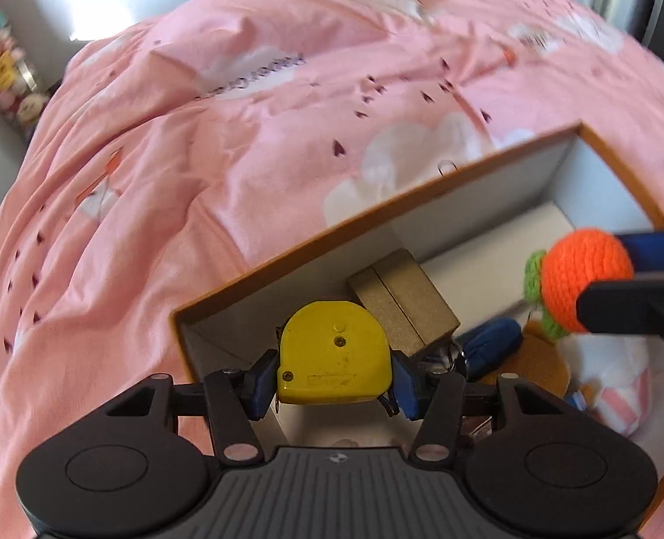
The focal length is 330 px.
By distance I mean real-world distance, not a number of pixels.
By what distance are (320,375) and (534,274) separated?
9.3cm

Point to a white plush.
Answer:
[616,381]

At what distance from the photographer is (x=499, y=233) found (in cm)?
23.2

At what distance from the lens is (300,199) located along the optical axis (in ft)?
0.846

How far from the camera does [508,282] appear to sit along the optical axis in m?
0.213

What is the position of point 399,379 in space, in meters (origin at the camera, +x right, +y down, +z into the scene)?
(0.026, 0.043, 0.120)

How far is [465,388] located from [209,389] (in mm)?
77

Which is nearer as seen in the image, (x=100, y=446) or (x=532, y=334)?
(x=100, y=446)

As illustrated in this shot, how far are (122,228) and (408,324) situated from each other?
0.231 meters

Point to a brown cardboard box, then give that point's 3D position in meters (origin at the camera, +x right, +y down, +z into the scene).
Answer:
(402, 294), at (0.041, 0.014, 0.185)

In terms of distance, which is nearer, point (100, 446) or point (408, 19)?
point (100, 446)

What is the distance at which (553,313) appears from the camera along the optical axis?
0.326 ft

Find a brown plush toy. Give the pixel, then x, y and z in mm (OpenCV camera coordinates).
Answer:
[542,364], at (123, 55, 157)

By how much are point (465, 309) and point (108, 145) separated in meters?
0.444

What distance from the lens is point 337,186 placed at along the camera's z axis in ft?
0.862

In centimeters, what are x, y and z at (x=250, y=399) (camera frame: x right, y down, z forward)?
(-2.6, 4.0, 9.4)

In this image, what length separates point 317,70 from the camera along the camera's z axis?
15.36 inches

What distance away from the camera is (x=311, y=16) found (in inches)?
14.58

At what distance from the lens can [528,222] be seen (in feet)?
0.766

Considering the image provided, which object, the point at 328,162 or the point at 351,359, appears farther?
the point at 328,162

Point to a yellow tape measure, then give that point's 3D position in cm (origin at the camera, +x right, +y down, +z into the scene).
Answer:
(334,353), at (0.1, 3.5, 13.2)
